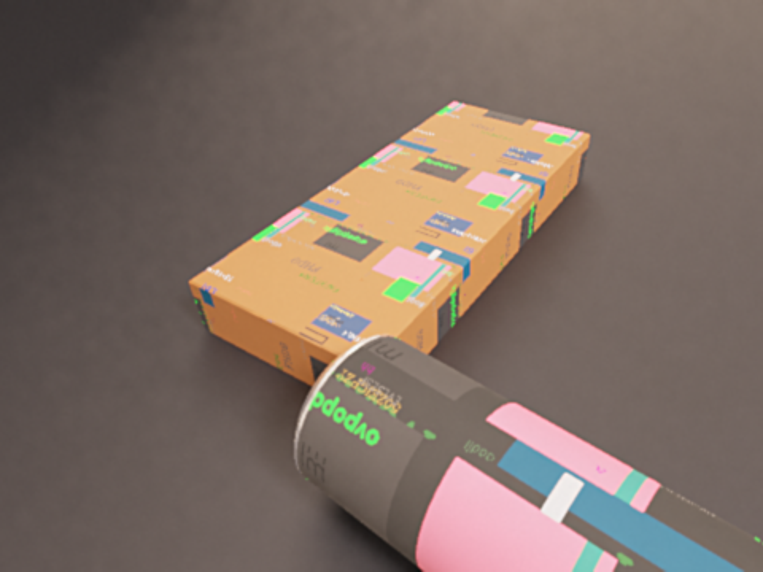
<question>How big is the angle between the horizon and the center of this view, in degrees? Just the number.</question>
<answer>39</answer>
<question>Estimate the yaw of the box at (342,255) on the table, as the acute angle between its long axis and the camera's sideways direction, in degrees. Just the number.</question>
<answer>54</answer>
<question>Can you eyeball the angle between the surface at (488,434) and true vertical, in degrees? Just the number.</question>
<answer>89</answer>
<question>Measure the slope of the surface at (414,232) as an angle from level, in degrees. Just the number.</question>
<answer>0</answer>
